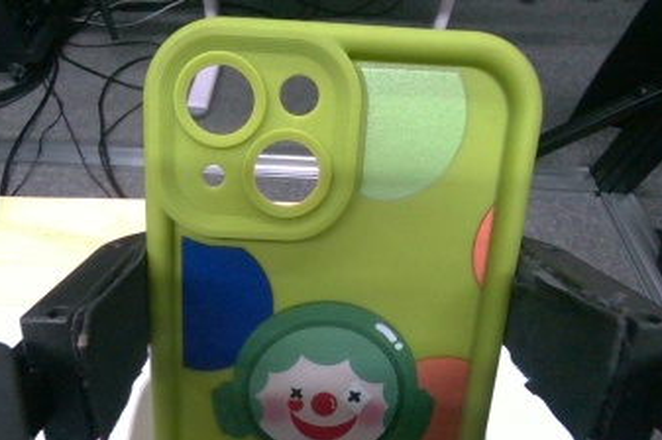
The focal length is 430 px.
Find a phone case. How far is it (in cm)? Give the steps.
Location: (331, 293)
Endpoints: (150, 244), (517, 244)
Span in pixels = 517 − 150 = 367 px
Real span ≈ 7.1 cm
Depth = focal length × real span ÷ span in pixels = 430 × 7.1 ÷ 367 = 8.3 cm
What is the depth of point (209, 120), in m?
1.313
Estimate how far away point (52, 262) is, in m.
0.285
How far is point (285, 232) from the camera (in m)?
0.081
